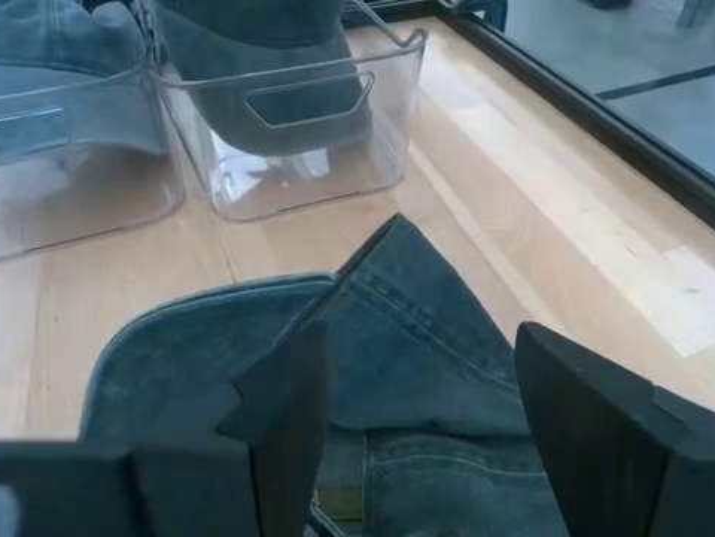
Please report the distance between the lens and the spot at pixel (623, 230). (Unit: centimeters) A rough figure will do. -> The camera is 32 centimeters from the spot at pixel (623, 230).
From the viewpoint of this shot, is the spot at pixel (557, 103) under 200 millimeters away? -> No.
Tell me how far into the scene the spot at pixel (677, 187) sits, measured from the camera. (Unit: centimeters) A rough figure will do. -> Close to 34 centimeters.
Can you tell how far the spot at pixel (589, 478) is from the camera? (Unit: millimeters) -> Somewhere near 75 millimeters.
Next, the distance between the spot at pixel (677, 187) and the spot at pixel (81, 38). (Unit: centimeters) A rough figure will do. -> I get 42 centimeters.
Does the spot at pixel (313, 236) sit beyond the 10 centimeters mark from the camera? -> Yes.
